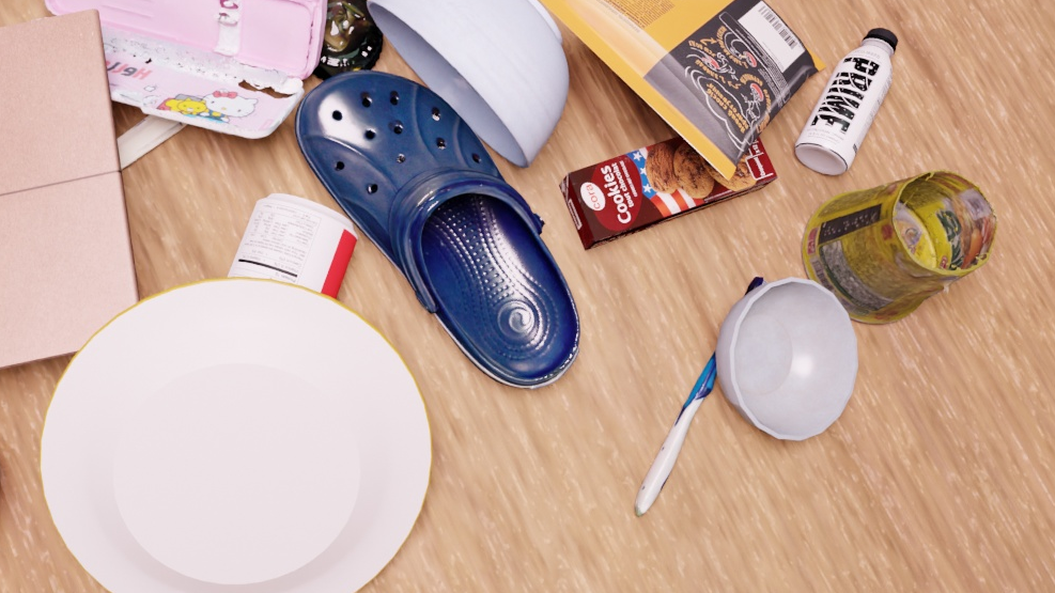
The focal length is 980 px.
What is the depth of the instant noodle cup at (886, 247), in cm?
66.0
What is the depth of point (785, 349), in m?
0.641
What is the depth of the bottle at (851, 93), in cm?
72.0
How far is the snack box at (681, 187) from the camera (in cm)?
69.4
